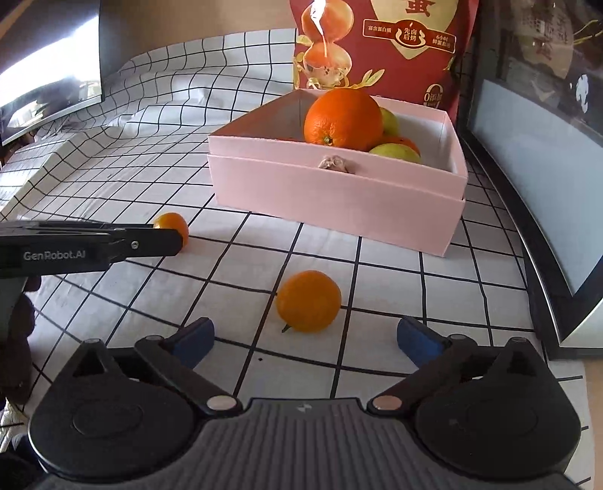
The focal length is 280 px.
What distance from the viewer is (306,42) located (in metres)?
0.323

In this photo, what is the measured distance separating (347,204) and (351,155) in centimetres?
3.7

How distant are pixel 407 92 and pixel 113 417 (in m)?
0.388

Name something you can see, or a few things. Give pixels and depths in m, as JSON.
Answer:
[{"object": "counter", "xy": [113, 177], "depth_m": 0.309}, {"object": "box", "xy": [339, 196], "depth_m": 0.194}, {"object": "bag", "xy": [396, 42], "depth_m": 0.261}]

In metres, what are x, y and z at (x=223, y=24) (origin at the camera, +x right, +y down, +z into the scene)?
(-0.151, -0.421, 0.378)

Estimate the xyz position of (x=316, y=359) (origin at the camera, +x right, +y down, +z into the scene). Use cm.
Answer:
(0.6, 5.7, 14.1)

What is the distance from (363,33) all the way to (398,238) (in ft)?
0.901

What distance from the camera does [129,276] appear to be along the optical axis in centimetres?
18.3

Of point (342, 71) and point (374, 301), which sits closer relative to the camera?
point (374, 301)

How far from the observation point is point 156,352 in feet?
0.241

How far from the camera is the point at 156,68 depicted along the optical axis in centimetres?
44.5

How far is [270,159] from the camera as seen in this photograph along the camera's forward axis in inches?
7.69

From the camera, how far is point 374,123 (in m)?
0.207

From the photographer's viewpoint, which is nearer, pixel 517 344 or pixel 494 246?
pixel 517 344

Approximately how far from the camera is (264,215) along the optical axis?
0.768 ft

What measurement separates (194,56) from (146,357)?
58.0cm

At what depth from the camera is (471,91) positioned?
11.85 inches

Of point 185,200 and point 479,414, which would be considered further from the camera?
point 185,200
